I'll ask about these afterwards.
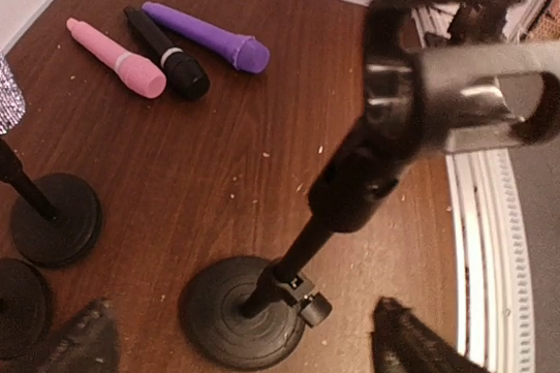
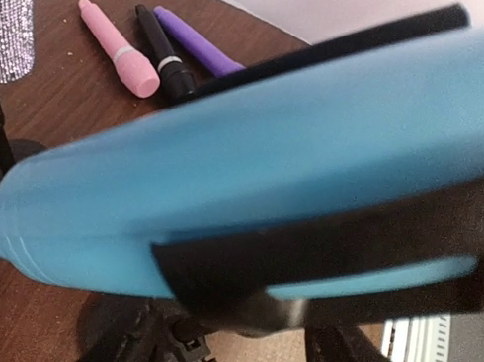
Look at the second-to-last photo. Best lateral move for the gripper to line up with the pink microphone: left.
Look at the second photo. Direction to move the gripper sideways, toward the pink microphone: left.
